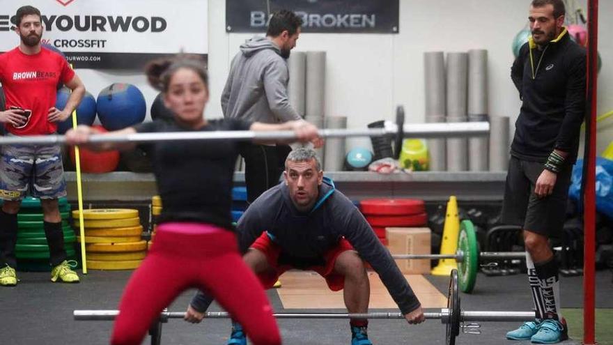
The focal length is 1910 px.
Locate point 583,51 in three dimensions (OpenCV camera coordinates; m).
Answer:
(1.19, -0.52, 8.17)

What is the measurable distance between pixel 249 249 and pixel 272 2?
5716mm

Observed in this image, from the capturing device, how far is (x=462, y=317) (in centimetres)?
764

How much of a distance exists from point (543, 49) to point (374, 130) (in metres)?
2.60

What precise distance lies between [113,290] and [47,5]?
2.99 m

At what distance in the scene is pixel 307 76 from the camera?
1395 cm

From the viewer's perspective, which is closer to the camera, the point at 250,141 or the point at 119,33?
the point at 250,141

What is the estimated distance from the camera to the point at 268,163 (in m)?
10.2

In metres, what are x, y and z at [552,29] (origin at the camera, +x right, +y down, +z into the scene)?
(1.06, -0.61, 8.21)

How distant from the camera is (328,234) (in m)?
8.06

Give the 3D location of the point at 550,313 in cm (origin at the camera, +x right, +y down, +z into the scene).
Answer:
(110, 64, 857)

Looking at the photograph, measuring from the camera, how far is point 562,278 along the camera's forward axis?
12.5 m

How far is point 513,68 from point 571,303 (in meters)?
2.27

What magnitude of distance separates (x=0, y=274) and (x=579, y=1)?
4.88m

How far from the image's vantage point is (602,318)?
32.6 ft

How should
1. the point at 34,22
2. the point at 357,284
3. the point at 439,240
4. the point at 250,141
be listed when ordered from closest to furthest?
the point at 250,141, the point at 357,284, the point at 34,22, the point at 439,240

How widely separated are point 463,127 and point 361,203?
7.44 meters

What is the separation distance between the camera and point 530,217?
839 centimetres

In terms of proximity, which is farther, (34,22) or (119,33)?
(119,33)

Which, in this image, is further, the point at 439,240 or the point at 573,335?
the point at 439,240

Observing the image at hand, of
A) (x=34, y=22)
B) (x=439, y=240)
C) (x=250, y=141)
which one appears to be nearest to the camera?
(x=250, y=141)

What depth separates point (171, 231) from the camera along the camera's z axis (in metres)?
5.71

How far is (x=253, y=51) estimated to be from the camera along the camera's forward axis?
1017cm
